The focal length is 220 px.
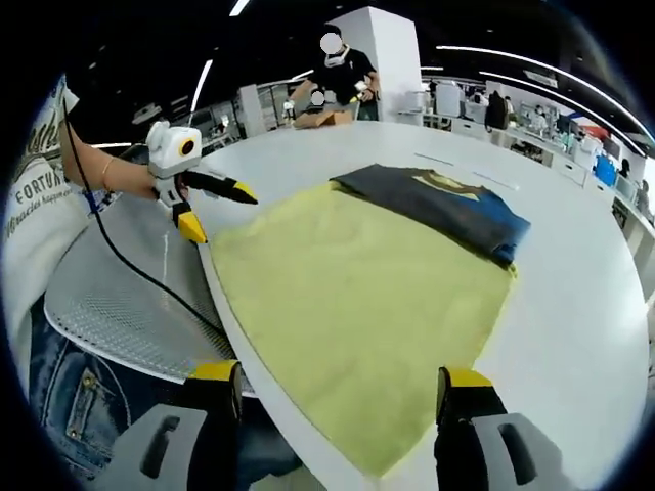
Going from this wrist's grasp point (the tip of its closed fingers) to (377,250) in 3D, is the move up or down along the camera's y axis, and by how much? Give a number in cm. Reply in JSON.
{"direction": "up", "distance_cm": 7.2}

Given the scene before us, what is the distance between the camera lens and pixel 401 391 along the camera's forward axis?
0.129 metres

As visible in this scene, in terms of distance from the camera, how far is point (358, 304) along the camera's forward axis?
19.0 centimetres

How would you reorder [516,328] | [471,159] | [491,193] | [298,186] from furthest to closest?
[471,159], [298,186], [491,193], [516,328]

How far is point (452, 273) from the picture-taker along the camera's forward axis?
200 mm

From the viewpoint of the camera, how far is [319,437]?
11.1cm

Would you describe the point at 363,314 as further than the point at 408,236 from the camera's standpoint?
No

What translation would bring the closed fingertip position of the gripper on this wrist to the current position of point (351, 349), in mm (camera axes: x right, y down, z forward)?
(0, 10, 32)

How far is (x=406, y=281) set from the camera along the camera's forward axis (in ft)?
0.662

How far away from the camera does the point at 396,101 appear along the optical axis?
2.166m

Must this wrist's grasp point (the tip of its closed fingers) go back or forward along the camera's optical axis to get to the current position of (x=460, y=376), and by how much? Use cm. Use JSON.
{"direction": "back", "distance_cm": 4.6}

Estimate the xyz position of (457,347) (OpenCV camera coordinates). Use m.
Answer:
(0.096, 0.065, 0.144)

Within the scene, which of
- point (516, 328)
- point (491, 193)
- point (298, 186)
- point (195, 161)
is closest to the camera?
point (516, 328)

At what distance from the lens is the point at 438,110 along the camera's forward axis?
175.1 centimetres

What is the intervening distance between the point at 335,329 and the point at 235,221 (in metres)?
0.274

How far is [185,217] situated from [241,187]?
0.094 metres

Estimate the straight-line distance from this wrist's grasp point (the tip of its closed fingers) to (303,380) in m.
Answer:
0.050

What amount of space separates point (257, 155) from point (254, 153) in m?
0.066

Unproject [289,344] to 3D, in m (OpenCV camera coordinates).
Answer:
(-0.040, 0.066, 0.168)

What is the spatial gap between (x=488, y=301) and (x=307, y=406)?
0.182m

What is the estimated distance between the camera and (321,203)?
341 mm

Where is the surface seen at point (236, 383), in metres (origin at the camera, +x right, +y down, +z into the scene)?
(-0.047, 0.055, 0.083)

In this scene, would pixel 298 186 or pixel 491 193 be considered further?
pixel 298 186

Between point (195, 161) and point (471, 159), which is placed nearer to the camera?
point (195, 161)

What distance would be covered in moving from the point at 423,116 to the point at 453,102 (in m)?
0.587

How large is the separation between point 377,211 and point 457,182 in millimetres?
209

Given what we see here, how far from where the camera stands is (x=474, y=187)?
0.334m
